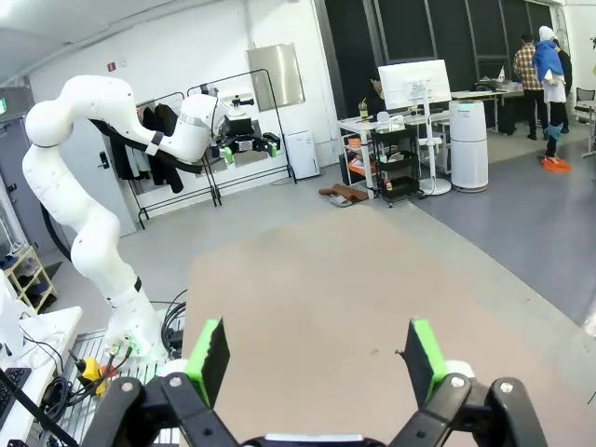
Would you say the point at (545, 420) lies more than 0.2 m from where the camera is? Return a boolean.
True
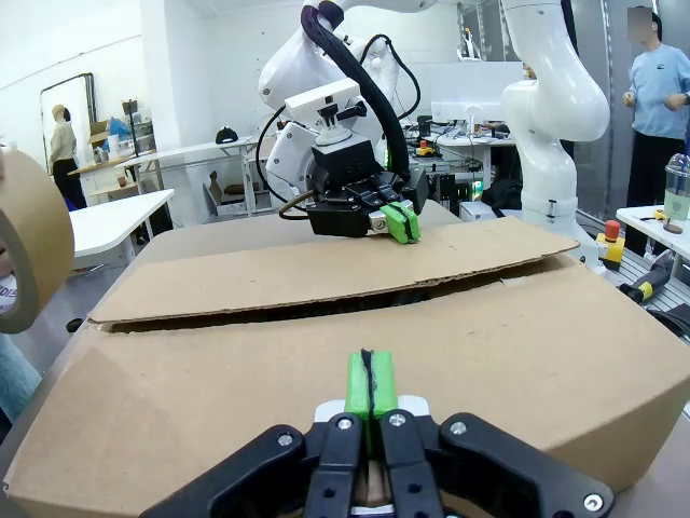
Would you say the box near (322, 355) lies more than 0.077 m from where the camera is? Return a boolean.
True
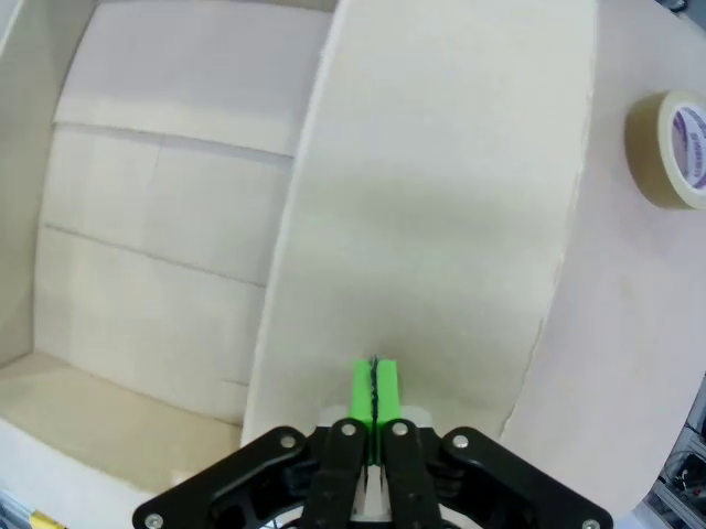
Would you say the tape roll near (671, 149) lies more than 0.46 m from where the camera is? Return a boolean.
False
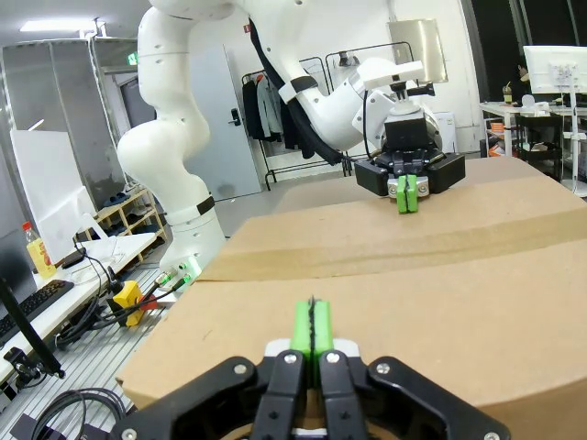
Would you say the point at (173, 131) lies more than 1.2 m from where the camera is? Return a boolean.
False
